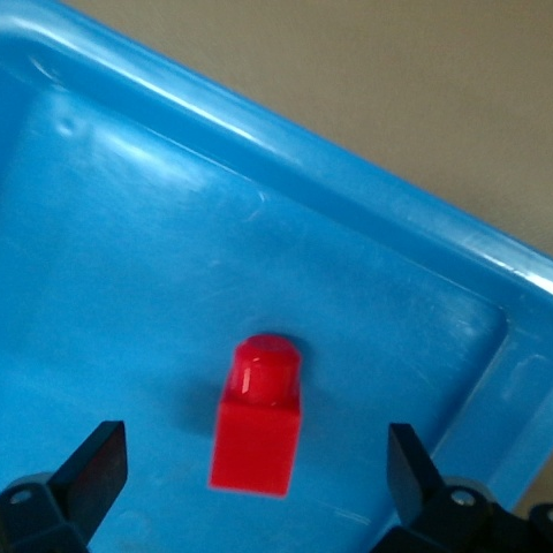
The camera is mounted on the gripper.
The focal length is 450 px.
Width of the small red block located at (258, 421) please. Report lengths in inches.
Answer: Close to 1.2 inches.
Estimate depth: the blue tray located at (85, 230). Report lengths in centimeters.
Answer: 18.1 centimeters, roughly.
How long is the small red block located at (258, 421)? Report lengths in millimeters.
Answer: 62 millimeters or so.
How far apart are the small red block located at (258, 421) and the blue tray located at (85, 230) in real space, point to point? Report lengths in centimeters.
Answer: It's about 10.3 centimeters.
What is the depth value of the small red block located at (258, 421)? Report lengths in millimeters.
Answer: Somewhere near 167 millimeters.
